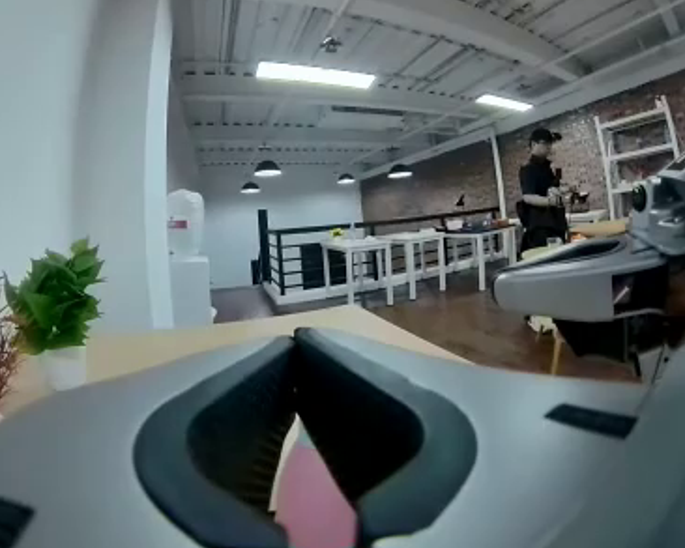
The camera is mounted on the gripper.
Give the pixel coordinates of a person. (x=539, y=182)
